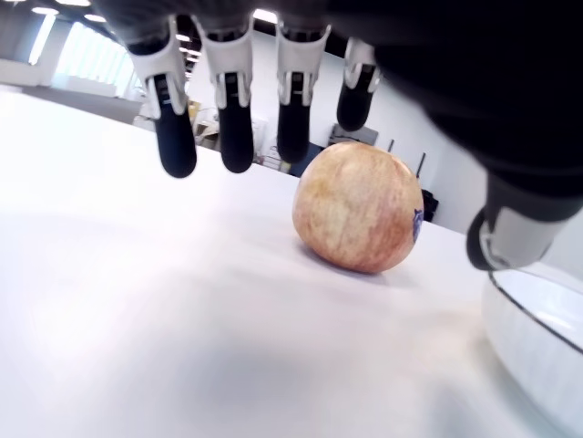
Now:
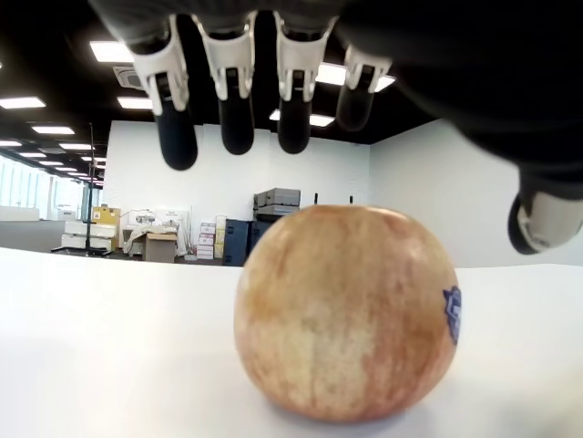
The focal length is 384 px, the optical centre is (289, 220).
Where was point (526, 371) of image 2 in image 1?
[471, 300]
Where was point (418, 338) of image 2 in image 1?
[397, 228]
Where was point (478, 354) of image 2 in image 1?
[448, 281]
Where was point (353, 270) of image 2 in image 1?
[375, 184]
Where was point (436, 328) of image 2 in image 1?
[407, 226]
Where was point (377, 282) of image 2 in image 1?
[385, 193]
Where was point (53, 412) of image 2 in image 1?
[192, 221]
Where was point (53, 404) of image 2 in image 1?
[191, 218]
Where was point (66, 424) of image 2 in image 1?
[202, 227]
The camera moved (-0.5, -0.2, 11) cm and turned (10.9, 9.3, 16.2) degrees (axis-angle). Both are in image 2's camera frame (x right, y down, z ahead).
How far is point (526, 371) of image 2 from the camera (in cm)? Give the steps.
Same point in image 1: (471, 300)
Lens distortion: too large to triangulate
Estimated depth ≈ 13.7 cm
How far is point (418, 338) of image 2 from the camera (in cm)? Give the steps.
Same point in image 1: (397, 228)
Lens distortion: too large to triangulate
Estimated depth ≈ 9.6 cm
